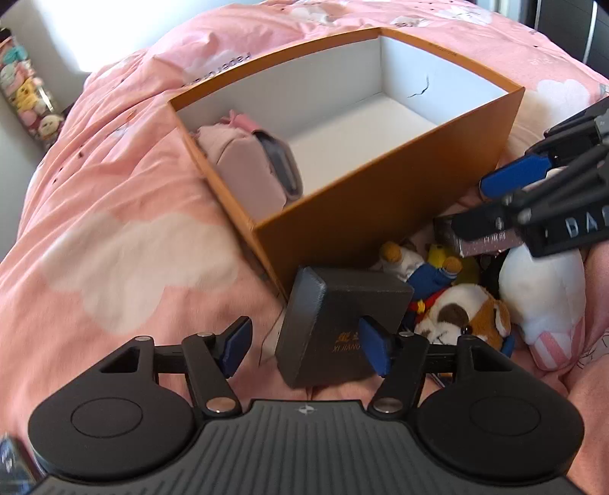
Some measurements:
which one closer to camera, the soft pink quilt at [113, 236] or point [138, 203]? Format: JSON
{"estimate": "soft pink quilt at [113, 236]"}
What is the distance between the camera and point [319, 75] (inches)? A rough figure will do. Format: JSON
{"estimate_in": 12}
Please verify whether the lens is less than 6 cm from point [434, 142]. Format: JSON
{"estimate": false}
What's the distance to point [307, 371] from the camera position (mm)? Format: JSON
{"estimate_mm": 155}
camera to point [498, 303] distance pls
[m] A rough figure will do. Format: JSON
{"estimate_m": 0.17}
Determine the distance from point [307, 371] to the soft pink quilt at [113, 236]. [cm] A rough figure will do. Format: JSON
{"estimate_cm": 17}
